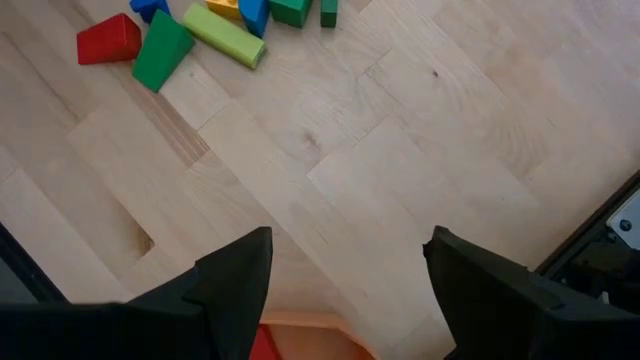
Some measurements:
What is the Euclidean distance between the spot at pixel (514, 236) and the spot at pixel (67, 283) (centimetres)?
Just about 40.8 centimetres.
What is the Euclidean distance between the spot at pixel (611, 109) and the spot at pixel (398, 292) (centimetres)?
Just about 26.1 centimetres.
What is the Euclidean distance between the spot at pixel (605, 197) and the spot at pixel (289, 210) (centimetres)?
Just about 28.9 centimetres.
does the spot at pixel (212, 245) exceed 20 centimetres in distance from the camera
yes
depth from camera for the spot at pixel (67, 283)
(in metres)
Looks like 0.290 metres.
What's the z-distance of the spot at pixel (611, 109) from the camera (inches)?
The camera is 11.7 inches from the spot at pixel (611, 109).
